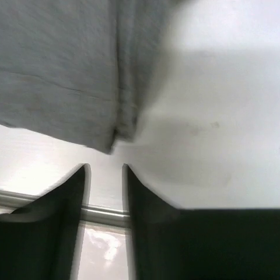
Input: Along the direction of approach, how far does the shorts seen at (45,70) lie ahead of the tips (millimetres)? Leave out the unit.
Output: 73
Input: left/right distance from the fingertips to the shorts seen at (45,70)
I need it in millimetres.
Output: 48 to the left
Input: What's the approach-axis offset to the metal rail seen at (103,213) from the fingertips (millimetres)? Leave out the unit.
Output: 17
